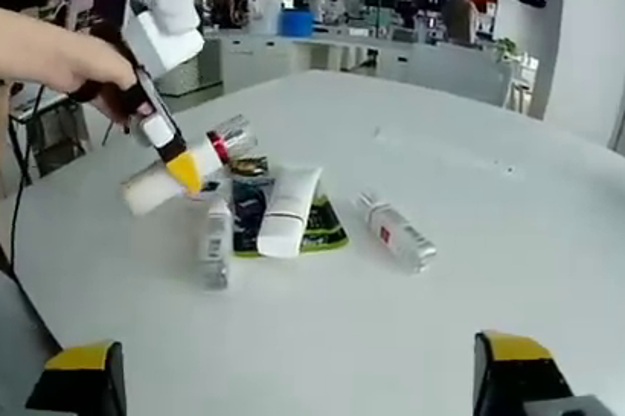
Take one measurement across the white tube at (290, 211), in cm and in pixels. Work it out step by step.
Real size ≈ 4.2 cm
Edges: (268, 205), (307, 216)
Size in pixels = √((307 - 268)² + (216 - 205)²) = 41 px
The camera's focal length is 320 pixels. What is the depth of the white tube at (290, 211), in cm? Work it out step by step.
Distance = focal length × real size / size in pixels = 320 × 4.2 / 41 = 32.8 cm
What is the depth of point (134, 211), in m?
0.318
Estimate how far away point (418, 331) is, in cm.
23.4
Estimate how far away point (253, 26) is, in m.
2.802
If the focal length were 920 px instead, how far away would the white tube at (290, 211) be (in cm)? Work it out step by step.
Distance = focal length × real size / size in pixels = 920 × 4.2 / 41 = 94.2 cm
